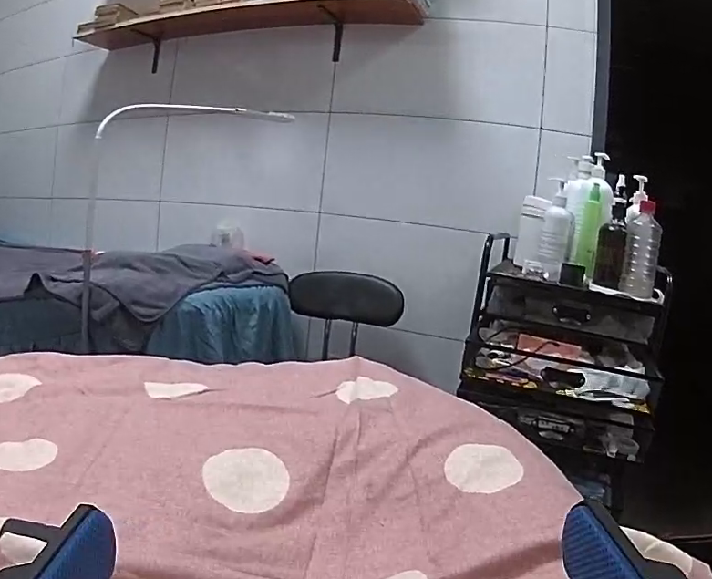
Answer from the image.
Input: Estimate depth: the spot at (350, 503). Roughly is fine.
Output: 40 centimeters, roughly.
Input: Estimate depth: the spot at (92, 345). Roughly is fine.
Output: 103 centimeters, roughly.
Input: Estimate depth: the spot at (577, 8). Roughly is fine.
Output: 131 centimeters, roughly.
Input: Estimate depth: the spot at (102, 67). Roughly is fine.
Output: 188 centimeters, roughly.
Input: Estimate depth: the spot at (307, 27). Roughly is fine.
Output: 159 centimeters, roughly.
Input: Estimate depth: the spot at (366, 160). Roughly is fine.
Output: 156 centimeters, roughly.
